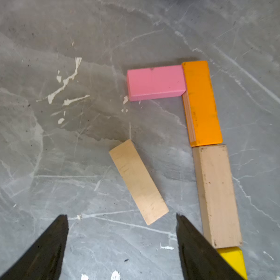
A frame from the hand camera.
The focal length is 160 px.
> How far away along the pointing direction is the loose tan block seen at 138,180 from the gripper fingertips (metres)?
0.054 metres
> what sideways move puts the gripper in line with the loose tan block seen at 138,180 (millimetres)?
right 19 millimetres
